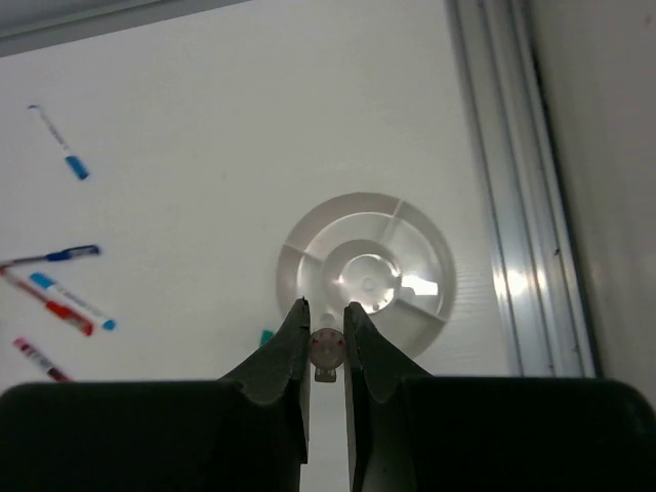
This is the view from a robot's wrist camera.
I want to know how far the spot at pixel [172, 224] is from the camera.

45.8 centimeters

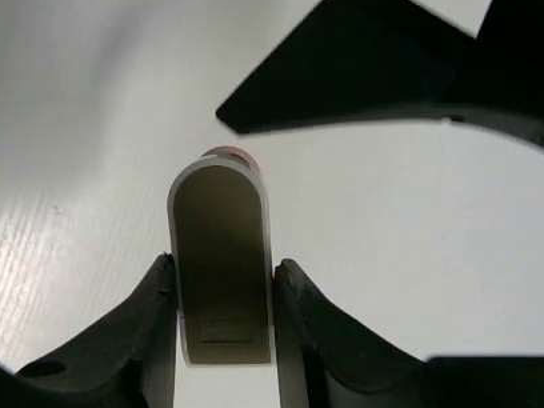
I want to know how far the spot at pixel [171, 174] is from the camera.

34.7 centimeters

